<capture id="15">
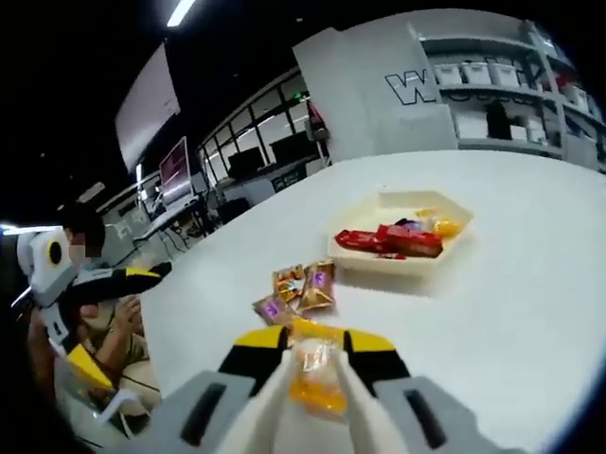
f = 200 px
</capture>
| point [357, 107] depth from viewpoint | 206.6 cm. |
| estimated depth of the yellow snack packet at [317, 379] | 10.6 cm. |
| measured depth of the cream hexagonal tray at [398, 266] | 18.2 cm. |
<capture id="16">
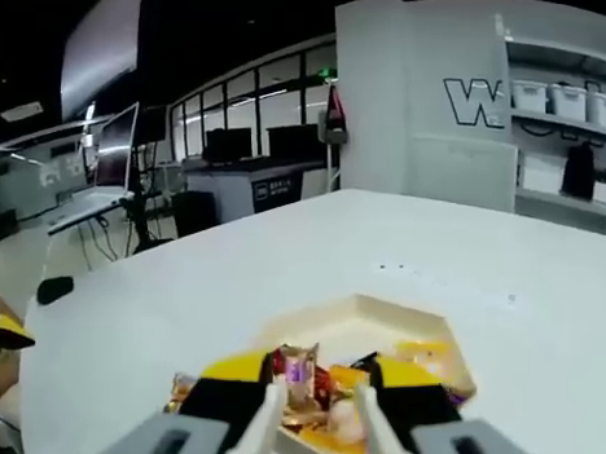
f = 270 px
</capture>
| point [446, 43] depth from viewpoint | 181.5 cm. |
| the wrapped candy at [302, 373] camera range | 20.3 cm. |
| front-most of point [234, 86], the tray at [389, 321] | The tray at [389, 321]. |
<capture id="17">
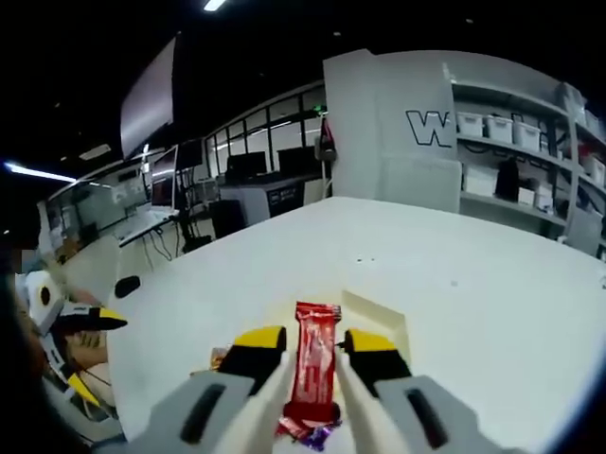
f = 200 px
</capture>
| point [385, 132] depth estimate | 213.7 cm. |
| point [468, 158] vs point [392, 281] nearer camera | Point [392, 281]. |
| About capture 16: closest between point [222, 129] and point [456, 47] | Point [456, 47]. |
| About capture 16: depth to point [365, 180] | 257.7 cm. |
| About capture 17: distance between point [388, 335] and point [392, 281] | 15.0 cm. |
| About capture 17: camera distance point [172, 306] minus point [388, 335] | 8.3 cm. |
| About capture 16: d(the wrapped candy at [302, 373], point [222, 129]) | 300.4 cm. |
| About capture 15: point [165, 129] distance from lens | 47.5 cm. |
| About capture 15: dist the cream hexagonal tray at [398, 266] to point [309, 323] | 10.2 cm. |
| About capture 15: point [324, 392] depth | 10.0 cm. |
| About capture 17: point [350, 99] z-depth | 206.4 cm. |
